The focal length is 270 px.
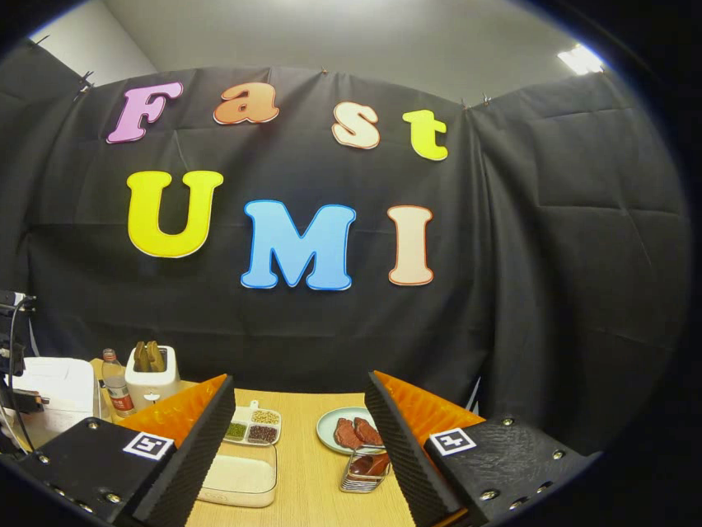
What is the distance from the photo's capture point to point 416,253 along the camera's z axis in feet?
2.88

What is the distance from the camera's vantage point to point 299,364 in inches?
30.50

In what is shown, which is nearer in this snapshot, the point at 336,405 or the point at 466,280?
the point at 336,405

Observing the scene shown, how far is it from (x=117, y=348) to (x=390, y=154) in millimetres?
1220

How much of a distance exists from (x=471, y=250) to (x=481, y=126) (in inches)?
26.39

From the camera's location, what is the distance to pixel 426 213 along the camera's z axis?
0.89m

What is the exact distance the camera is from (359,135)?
2.727ft

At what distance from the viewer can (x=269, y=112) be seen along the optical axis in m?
0.74

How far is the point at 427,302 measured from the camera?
0.89m

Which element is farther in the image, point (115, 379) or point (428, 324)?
point (428, 324)

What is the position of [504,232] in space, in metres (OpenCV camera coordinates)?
(0.577, -0.126, 0.863)

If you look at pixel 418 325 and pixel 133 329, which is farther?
pixel 418 325

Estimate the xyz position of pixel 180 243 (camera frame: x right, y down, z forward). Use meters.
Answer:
(-0.487, -0.068, 0.654)

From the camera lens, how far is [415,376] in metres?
0.89

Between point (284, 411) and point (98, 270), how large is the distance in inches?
30.15

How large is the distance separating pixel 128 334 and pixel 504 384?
49.63 inches

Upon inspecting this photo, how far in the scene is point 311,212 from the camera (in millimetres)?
778
